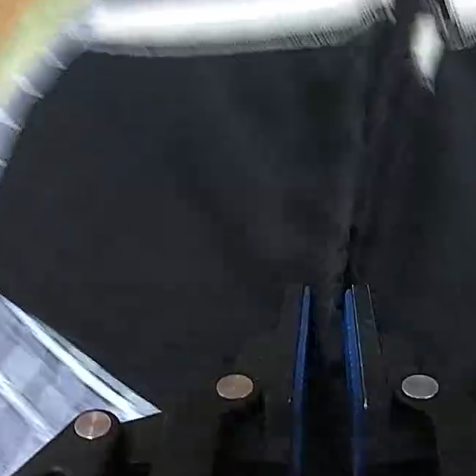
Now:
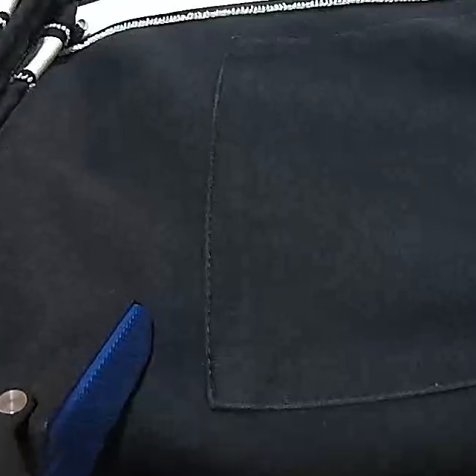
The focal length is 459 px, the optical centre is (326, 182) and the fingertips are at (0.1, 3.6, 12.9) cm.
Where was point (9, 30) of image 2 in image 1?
[399, 27]
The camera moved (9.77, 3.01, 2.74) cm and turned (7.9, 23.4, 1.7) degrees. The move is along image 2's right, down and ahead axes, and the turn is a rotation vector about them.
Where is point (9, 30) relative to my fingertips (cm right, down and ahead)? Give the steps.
In image 1: (399, 27)
Lens distortion: too large to triangulate
Depth by eye ≈ 16.3 cm
Right of the camera ≈ -14.4 cm
Down from the camera ≈ -6.9 cm
From the fingertips = (right, down, depth) - fingertips = (-14.4, -6.9, 16.3) - (0.1, 3.6, 12.9) = (-14.5, -10.5, 3.4) cm
Would the fingertips close on that exact spot? no
